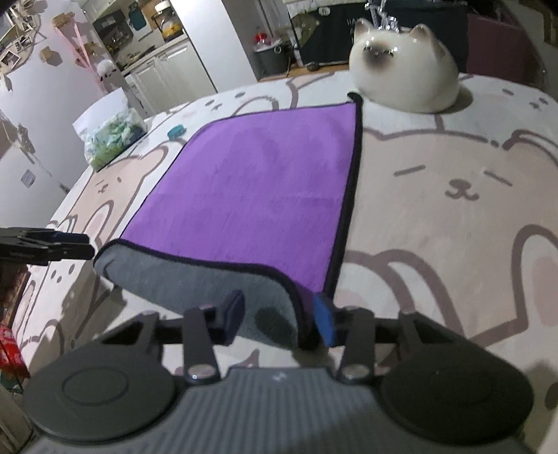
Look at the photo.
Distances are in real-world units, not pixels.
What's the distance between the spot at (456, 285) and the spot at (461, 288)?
0.5 centimeters.
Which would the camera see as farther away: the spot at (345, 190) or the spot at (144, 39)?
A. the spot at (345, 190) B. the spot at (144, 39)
B. the spot at (144, 39)
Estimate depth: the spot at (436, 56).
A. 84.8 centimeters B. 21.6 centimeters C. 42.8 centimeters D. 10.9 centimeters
B. 21.6 centimeters
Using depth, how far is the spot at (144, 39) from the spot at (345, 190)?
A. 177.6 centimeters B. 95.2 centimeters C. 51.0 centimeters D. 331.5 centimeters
D. 331.5 centimeters
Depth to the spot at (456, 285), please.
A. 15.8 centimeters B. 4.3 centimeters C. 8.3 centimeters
A. 15.8 centimeters
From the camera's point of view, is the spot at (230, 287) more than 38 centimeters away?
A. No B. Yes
A. No
